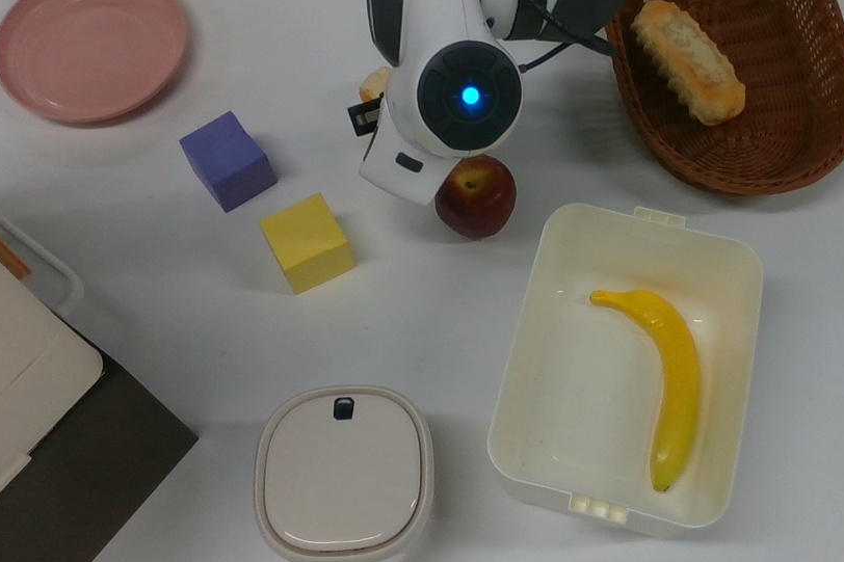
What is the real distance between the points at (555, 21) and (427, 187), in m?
0.18
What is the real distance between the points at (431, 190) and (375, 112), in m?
0.12
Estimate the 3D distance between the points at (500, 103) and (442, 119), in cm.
3.9
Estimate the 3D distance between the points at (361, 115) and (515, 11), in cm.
23.9
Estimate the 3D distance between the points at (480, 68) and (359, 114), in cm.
26.2
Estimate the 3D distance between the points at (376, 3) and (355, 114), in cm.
21.2
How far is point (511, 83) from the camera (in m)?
0.60
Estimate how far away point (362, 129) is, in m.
0.83
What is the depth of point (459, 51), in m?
0.58
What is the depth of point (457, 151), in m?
0.62
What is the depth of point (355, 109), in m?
0.82
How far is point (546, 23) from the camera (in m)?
0.65
